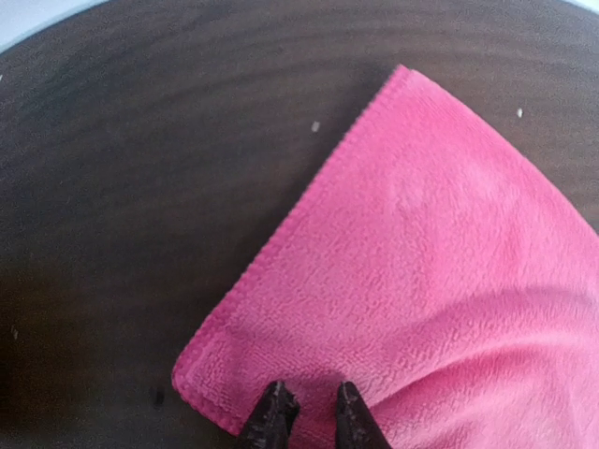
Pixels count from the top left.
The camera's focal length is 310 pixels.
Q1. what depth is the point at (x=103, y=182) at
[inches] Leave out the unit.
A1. 4.2

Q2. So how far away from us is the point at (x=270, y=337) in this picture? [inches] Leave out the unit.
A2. 4.0

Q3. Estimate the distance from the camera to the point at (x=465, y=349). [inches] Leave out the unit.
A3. 4.2

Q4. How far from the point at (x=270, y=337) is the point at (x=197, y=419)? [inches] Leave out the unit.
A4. 1.6

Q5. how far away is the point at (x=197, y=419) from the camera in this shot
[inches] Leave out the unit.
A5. 3.6

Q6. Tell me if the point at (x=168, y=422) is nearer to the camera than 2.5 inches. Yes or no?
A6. No

